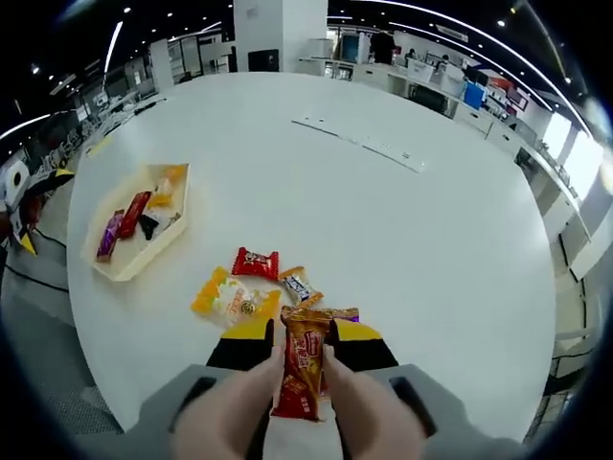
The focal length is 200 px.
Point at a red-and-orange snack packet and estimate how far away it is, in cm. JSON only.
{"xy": [309, 342], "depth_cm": 10.2}
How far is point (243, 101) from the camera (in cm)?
53.0
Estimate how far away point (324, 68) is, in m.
2.326
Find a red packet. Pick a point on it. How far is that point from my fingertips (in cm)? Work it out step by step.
Where the fingertips would meet: pixel (320, 313), depth ~ 12.8 cm
Red packet: pixel (252, 264), depth ~ 18.7 cm
Forward = object depth - fingertip depth = 18.7 - 12.8 = 5.9 cm
Right of the fingertips ~ -6.1 cm
Down from the fingertips ~ -2.4 cm
Total distance = sqrt(forward**2 + right**2 + down**2) = sqrt(5.9**2 + (-6.1)**2 + (-2.4)**2) = 8.8 cm
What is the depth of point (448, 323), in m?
0.156
